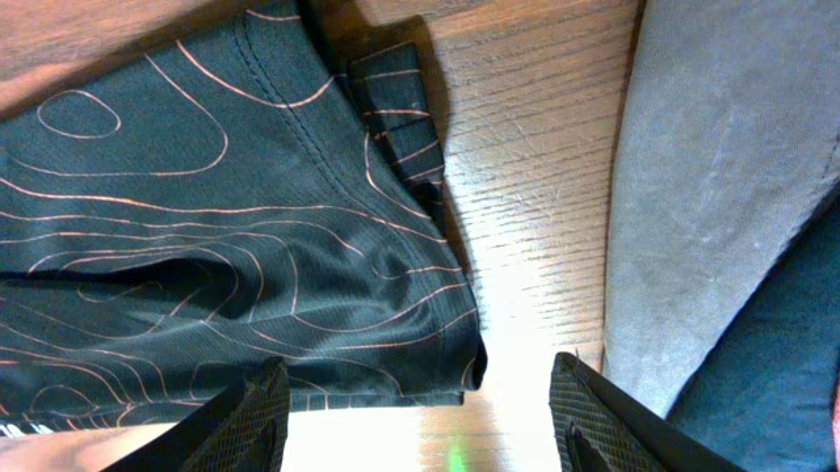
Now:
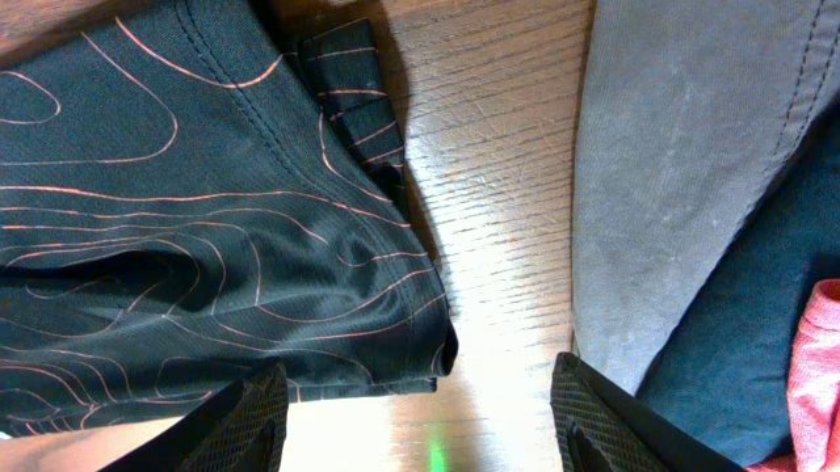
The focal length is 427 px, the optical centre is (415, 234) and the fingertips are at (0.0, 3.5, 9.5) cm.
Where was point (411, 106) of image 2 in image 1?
[451, 125]
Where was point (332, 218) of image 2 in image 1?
[370, 232]
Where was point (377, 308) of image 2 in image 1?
[408, 320]
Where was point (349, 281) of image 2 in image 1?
[383, 293]
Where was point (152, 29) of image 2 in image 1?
[211, 52]
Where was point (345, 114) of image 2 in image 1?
[390, 133]
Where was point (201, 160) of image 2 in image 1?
[249, 175]
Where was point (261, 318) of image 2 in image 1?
[294, 326]
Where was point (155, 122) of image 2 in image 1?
[207, 138]
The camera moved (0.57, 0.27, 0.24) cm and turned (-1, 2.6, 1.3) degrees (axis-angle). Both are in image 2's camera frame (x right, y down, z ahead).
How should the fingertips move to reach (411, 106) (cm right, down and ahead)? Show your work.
Match in image 1: (451, 125)
Lens distortion: small
Without the rotation = (451, 125) rotated by (1, -2.6, -1.3) degrees = (429, 117)
Parallax in x = 429 - 411 = 18 px
Pixels from centre = 429 - 415 = 14 px
Depth = (focal length × move right - pixels from centre × move ahead) / parallax = (427 × 0.57 - 14 × 0.24) / 18 = (243.39 - 3.36) / 18 = 240.03 / 18 = 13.3 cm
Right of the camera = (x - centre x) × depth / focal length = (411 - 415) × 13.3 / 427 = -0.1 cm
Down from the camera = (y - centre y) × depth / focal length = (106 - 234) × 13.3 / 427 = -4.0 cm
Offset = (right, down, depth) - fingertips = (-0.1, -4.0, 13.3) - (0.0, 3.5, 9.5) = (-0.1, -7.5, 3.8) cm
Between the fingers? no
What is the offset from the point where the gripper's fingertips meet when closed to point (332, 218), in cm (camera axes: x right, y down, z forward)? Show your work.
Match in image 1: (370, 232)
Lens distortion: small
Without the rotation = (370, 232) rotated by (1, -2.6, -1.3) degrees = (350, 226)
Parallax in x = 350 - 332 = 18 px
Pixels from centre = 350 - 415 = -65 px
Depth = (focal length × move right - pixels from centre × move ahead) / parallax = (427 × 0.57 - (-65) × 0.24) / 18 = (243.39 - (-15.6)) / 18 = 258.99 / 18 = 14.4 cm
Right of the camera = (x - centre x) × depth / focal length = (332 - 415) × 14.4 / 427 = -2.8 cm
Down from the camera = (y - centre y) × depth / focal length = (218 - 234) × 14.4 / 427 = -0.5 cm
Offset = (right, down, depth) - fingertips = (-2.8, -0.5, 14.4) - (0.0, 3.5, 9.5) = (-2.8, -4.0, 4.9) cm
Between the fingers? no
